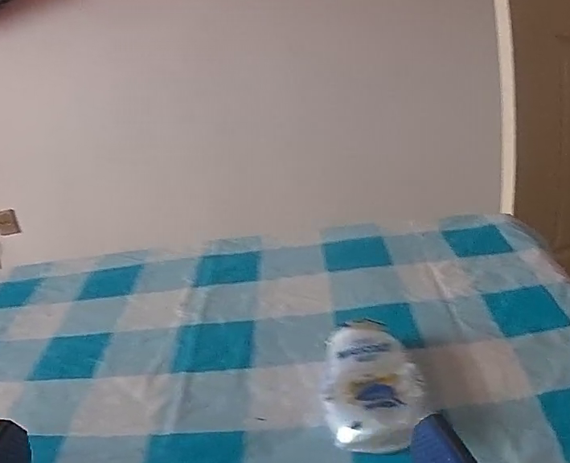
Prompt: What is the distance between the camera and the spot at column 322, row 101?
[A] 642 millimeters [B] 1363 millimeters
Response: [B]

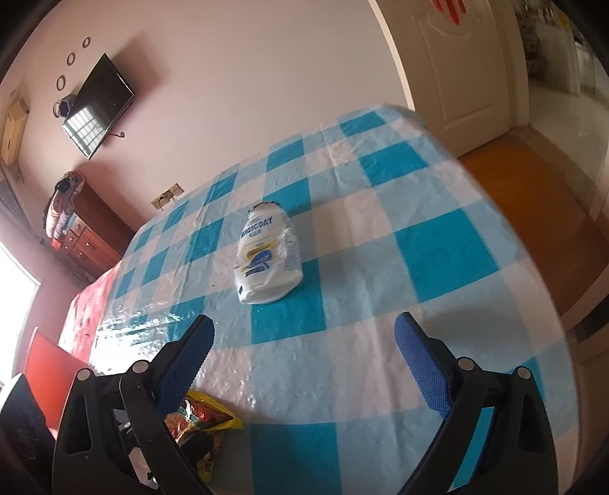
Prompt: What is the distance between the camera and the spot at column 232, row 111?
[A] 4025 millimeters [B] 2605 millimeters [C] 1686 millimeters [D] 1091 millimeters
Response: [D]

